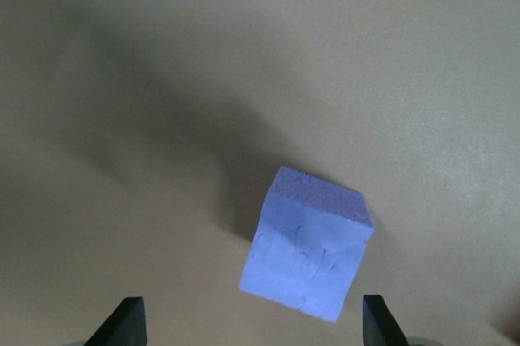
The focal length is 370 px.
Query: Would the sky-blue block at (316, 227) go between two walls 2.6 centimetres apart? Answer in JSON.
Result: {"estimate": false}
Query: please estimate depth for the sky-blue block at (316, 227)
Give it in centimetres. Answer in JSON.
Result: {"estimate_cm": 19.1}
